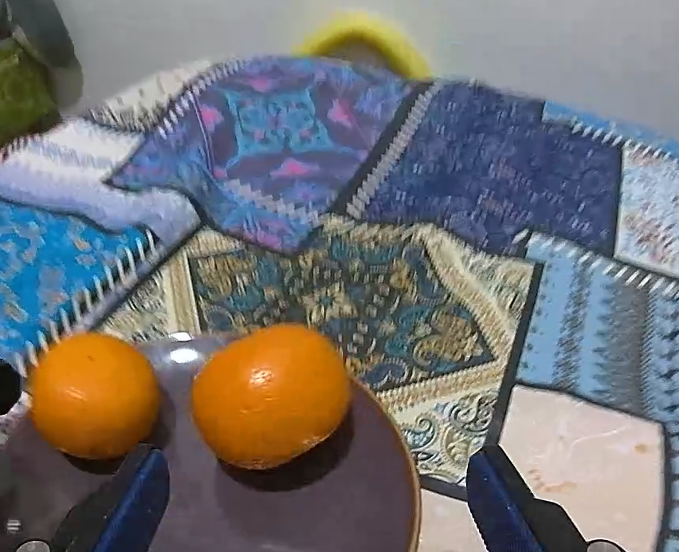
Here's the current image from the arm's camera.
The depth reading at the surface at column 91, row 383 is 19 cm.
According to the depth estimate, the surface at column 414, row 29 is 109 cm from the camera.
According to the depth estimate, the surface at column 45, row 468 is 19 cm from the camera.
